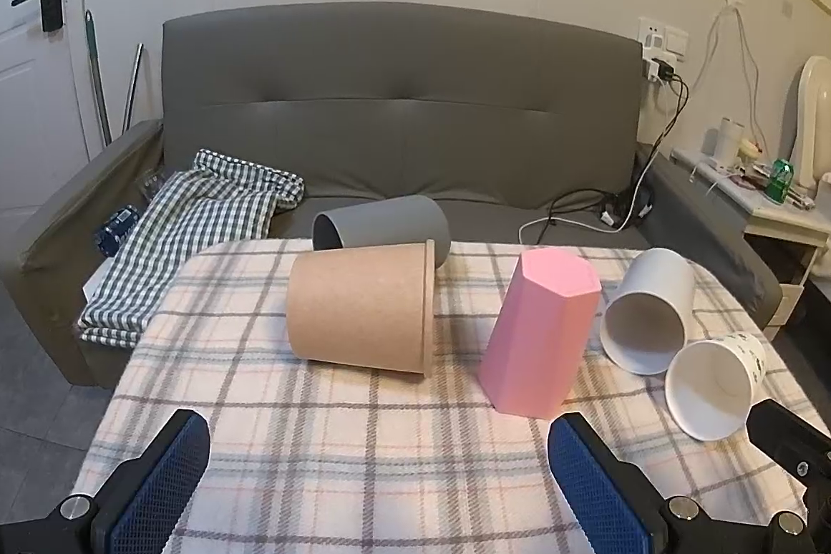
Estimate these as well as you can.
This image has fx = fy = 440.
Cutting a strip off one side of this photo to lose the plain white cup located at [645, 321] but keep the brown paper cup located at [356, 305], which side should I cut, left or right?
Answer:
right
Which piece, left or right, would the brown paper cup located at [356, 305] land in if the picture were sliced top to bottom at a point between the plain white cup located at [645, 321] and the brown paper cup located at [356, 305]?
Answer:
left
